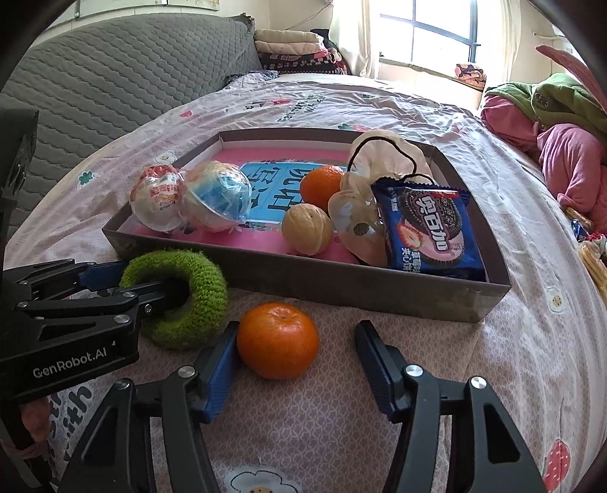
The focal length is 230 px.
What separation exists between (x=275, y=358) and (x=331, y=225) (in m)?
0.086

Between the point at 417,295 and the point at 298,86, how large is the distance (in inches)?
33.02

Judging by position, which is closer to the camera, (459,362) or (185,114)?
(459,362)

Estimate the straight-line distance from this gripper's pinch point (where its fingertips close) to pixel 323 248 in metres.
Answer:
0.050

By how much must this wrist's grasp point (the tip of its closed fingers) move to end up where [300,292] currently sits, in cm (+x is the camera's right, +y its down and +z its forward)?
(-0.2, -2.1, 0.2)

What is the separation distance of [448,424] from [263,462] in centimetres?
9.3

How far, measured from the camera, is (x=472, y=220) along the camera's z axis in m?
0.150

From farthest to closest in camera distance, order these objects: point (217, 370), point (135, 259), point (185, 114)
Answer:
point (185, 114) > point (135, 259) > point (217, 370)

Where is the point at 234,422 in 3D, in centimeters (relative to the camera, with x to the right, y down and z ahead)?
(-3.2, 7.6, 9.1)

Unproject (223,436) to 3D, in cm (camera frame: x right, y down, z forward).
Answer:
(-3.8, 8.3, 8.6)

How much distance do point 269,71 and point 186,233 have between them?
4.981 ft

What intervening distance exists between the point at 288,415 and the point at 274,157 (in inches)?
10.71

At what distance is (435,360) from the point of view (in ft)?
0.341

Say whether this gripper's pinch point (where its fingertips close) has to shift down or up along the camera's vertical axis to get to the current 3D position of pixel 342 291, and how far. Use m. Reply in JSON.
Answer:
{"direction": "up", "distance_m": 0.023}

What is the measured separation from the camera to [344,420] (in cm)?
9.0

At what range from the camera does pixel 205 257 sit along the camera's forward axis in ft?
0.377

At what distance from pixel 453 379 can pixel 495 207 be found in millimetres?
227

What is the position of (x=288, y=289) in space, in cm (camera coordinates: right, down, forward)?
(-0.7, 1.3, 13.1)

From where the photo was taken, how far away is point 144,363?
0.348ft

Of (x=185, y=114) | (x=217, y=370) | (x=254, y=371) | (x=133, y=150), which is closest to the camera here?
(x=217, y=370)

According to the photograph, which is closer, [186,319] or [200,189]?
[186,319]

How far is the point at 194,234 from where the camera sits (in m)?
0.175

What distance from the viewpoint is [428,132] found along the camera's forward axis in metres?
0.363

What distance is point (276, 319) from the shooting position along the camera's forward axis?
101 millimetres

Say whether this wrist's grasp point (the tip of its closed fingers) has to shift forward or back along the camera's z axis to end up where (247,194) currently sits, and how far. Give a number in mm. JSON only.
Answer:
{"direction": "forward", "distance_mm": 24}

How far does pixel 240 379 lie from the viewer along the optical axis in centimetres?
10.4

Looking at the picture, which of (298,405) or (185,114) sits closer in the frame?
(298,405)
